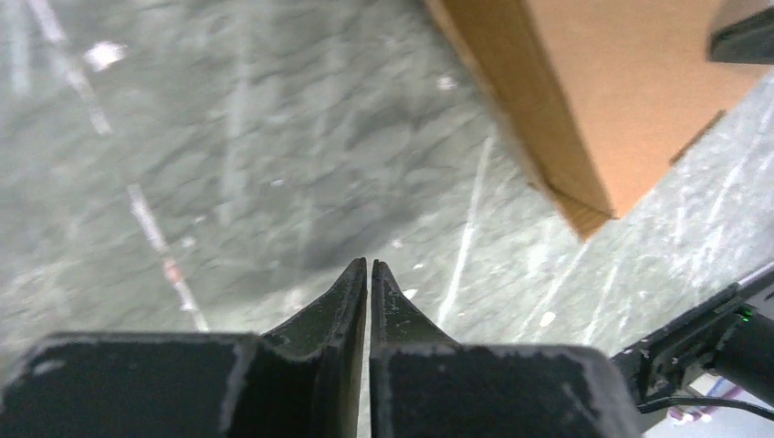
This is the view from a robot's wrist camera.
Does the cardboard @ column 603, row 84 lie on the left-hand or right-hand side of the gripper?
Right, no doubt.
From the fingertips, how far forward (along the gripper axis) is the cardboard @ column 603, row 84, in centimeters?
Around 3.0 cm to go.
